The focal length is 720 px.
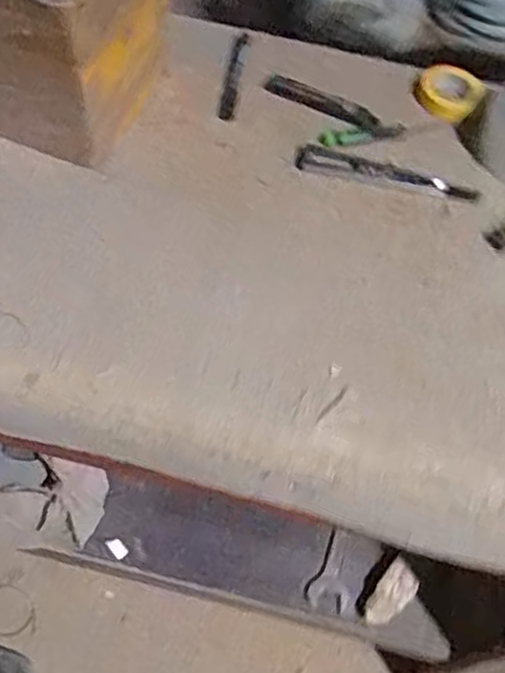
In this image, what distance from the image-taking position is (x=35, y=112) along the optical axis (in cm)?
64.8

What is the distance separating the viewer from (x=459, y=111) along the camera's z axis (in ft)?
2.535

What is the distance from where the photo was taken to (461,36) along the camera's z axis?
211.7 cm

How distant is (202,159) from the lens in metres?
0.719

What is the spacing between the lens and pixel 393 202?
2.365 ft

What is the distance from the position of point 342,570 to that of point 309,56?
0.752 meters

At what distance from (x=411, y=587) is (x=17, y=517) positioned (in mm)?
612

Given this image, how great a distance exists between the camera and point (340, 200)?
71.3 cm

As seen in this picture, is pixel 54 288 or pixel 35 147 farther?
pixel 35 147

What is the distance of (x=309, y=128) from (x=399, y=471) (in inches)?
14.55

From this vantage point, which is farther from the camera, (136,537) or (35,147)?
(136,537)

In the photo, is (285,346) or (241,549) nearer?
(285,346)

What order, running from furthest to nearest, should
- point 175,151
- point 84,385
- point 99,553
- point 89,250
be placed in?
1. point 99,553
2. point 175,151
3. point 89,250
4. point 84,385

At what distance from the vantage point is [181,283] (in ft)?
2.132

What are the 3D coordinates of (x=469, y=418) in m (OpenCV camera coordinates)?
(0.180, 0.068, 0.612)

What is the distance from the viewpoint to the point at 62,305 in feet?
2.022

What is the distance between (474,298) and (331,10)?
1.779 m

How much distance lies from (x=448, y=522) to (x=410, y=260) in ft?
0.780

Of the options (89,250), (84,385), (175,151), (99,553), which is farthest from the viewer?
(99,553)

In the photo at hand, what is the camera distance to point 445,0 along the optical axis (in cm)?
210.2

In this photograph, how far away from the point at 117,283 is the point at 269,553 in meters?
0.648

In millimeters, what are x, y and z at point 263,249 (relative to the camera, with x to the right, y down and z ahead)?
(10, -82, 682)

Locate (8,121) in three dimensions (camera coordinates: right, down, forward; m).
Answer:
(-0.232, -0.204, 0.673)
